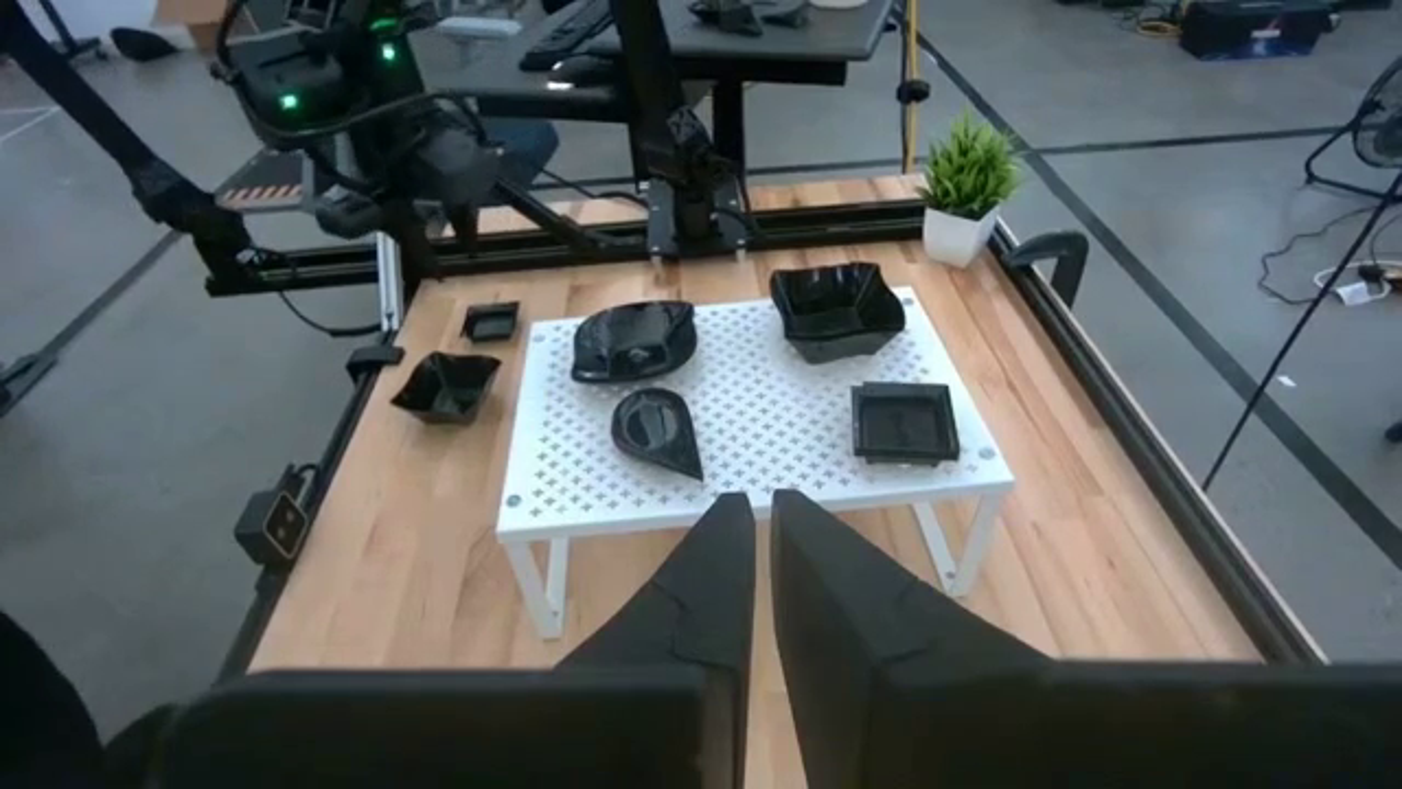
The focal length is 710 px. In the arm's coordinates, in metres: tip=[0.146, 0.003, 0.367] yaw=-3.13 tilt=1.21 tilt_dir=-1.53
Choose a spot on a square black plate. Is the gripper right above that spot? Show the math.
Square black plate: pixel (903, 413)
Where the gripper would land: below the picture
Offset right in the picture ≈ 0.105 m
Offset up in the picture ≈ 0.268 m
Picture right, in the arm's axes = (cos(yaw), sin(yaw)) = (cos(-3.13), sin(-3.13)) = (-1.000, -0.012)
Picture up, in the arm's axes = (-sin(yaw), cos(yaw)) = (0.012, -1.000)
Move = offset right × picture right + offset up × picture up = 0.105 × (-1.000, -0.012) + 0.268 × (0.012, -1.000) = (-0.102, -0.269) m
Goal = tip + move = (0.146, 0.003) + (-0.102, -0.269) = (0.044, -0.266) m
Distance to move = √((-0.102)² + (-0.269)²) = 0.288 m
Lined up (within 0.02 m)? 0.288 ≥ 0.02, so no
